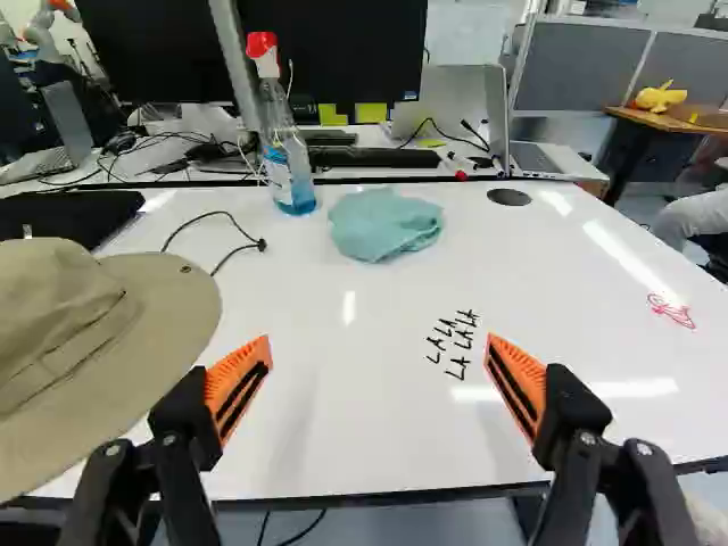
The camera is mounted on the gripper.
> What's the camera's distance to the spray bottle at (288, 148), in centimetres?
Approximately 41.1 cm.
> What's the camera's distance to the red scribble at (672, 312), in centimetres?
Approximately 32.5 cm.
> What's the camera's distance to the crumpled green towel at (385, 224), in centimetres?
Approximately 42.8 cm.
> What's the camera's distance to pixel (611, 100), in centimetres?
Approximately 192.1 cm.
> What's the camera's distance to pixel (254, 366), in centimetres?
Approximately 16.1 cm.
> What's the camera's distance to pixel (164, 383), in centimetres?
Approximately 22.1 cm.
